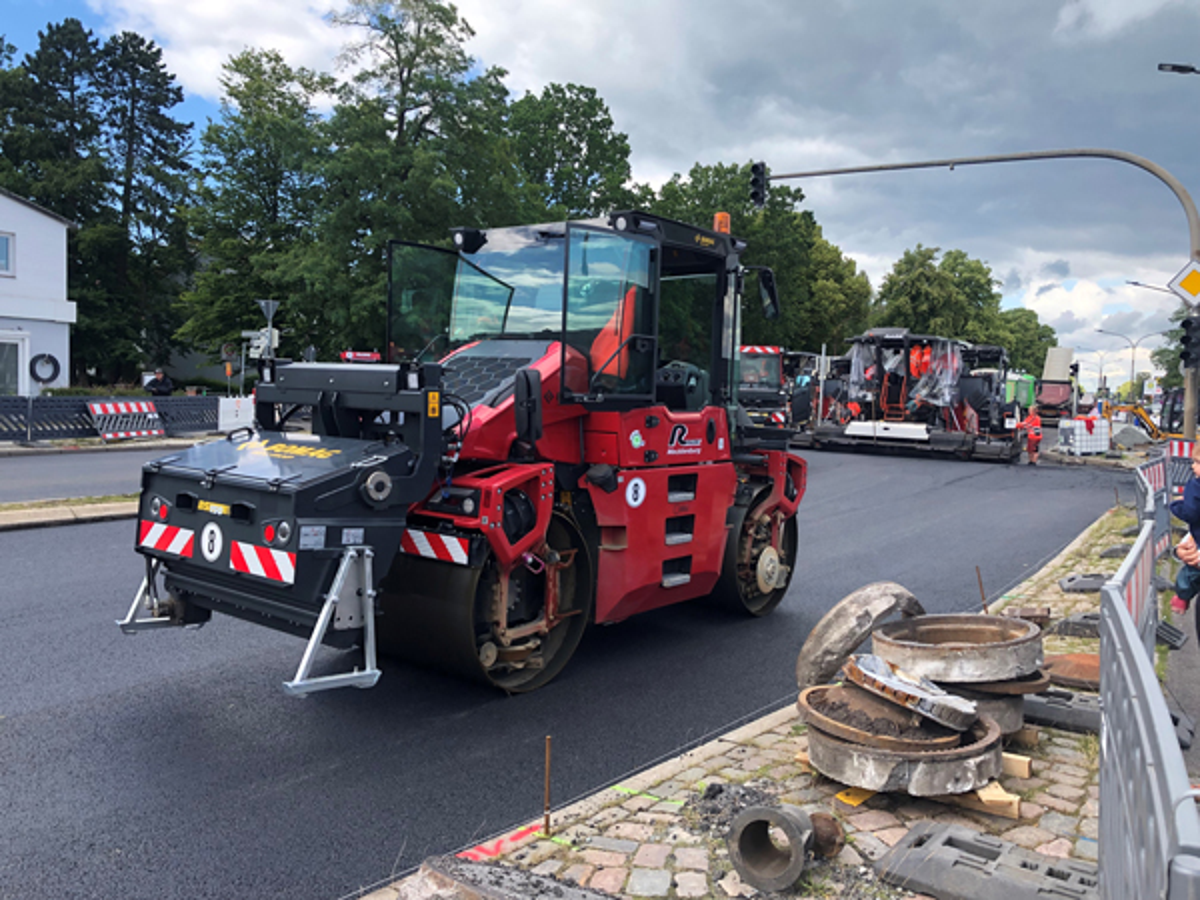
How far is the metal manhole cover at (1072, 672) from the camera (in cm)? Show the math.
Edge pixels: (1044, 669), (1099, 672)
Physical size ≈ 34.3 cm
Size in pixels = √((1099 − 1044)² + (672 − 669)²) = 55 px
Focal length ≈ 950 px
Distance = focal length × physical size / size in pixels = 950 × 34.3 / 55 = 592.5 cm
